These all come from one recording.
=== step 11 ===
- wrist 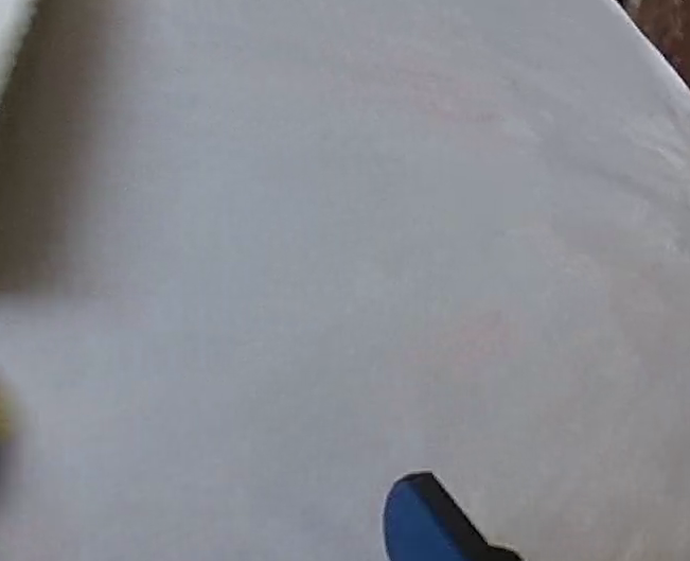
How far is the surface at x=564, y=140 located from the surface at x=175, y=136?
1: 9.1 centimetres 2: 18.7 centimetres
2
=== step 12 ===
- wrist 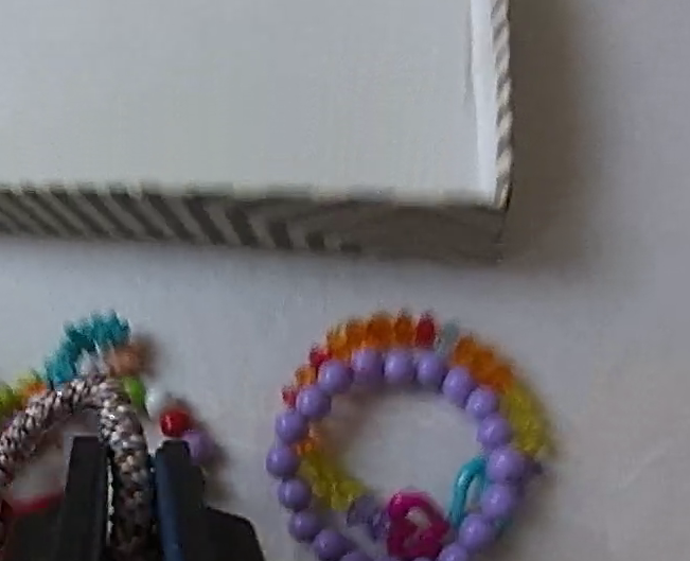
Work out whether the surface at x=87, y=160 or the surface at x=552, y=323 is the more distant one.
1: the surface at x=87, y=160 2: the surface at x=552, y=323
1
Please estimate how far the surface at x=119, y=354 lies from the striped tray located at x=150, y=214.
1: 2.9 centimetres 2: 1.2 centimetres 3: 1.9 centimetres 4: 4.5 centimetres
4
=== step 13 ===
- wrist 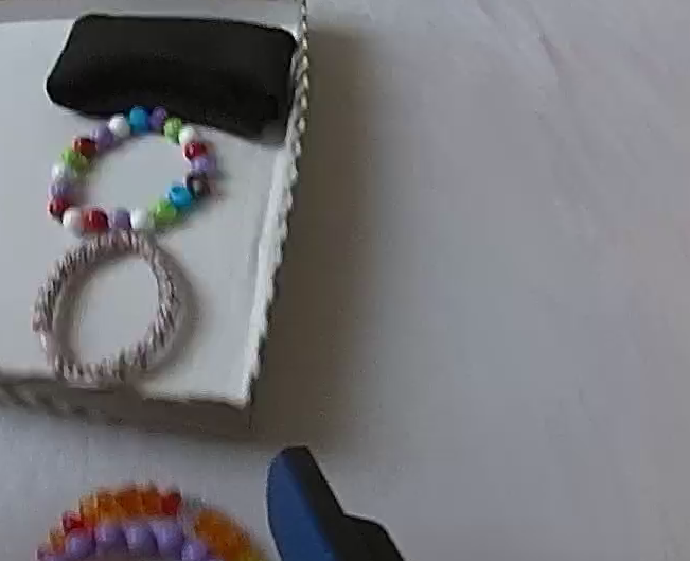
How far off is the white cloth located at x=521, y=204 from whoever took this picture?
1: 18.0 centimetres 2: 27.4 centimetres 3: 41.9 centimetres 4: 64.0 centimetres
2
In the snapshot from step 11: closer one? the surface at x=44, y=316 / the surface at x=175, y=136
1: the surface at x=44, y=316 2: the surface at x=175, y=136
1
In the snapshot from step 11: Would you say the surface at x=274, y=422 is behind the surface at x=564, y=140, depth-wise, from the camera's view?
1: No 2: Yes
1
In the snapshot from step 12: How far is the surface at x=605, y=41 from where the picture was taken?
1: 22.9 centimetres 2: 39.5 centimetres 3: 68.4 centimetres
1
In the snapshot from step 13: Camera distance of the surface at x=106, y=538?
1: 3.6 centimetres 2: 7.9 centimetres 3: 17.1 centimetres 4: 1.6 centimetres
3
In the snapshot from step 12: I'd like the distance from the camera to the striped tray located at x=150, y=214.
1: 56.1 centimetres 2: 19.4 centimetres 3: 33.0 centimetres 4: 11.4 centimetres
2
